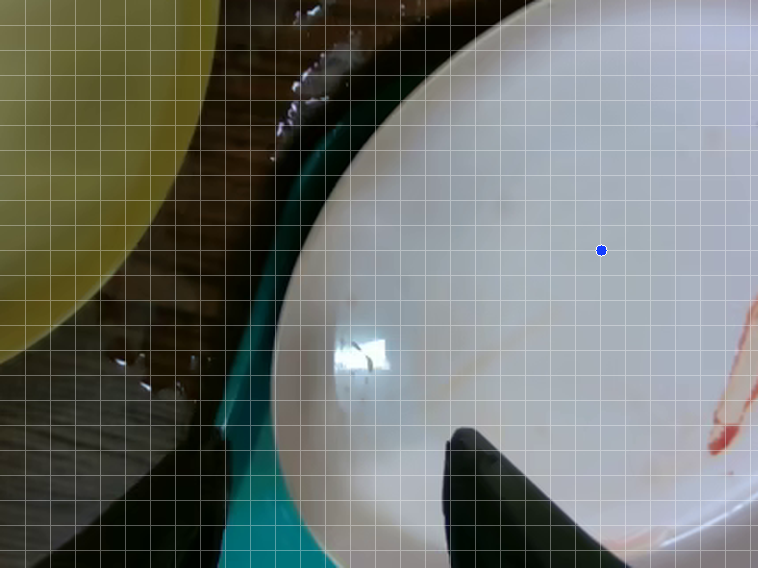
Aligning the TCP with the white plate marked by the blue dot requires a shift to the right.
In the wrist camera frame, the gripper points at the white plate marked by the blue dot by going up.
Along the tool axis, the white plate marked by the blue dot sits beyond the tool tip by 0.056 meters.
